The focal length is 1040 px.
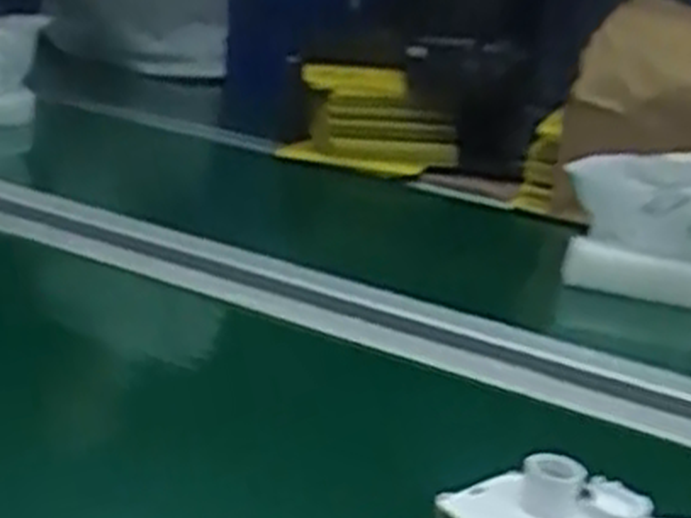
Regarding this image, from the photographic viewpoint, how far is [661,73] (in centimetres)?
116.4

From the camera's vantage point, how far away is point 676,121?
1.14 metres

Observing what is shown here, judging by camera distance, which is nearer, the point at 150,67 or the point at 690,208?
the point at 690,208

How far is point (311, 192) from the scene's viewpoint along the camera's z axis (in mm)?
1510

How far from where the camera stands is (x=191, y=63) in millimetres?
1822

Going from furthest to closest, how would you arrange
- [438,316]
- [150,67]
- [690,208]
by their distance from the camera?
[150,67], [690,208], [438,316]

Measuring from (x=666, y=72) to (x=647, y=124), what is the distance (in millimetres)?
58

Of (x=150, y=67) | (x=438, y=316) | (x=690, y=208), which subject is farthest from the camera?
(x=150, y=67)

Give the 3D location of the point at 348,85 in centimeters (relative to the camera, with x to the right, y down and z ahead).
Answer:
(0.0, -22.7, 142.3)

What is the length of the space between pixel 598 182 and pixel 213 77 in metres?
0.95

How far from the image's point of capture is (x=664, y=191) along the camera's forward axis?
39.76 inches

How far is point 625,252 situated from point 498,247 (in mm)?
355

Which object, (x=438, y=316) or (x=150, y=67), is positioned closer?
(x=438, y=316)

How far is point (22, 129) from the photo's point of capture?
4.878ft

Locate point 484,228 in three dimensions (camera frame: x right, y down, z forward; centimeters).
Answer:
(16.9, -3.5, 133.3)

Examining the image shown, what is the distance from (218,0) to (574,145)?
53.99 inches

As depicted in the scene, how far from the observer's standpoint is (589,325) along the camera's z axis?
1047mm

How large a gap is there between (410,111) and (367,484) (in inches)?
20.56

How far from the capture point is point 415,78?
1.48 m

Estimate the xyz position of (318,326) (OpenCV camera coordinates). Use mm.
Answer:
(-22, 54, 819)

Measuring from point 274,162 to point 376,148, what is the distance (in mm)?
143

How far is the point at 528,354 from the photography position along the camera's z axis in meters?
0.82
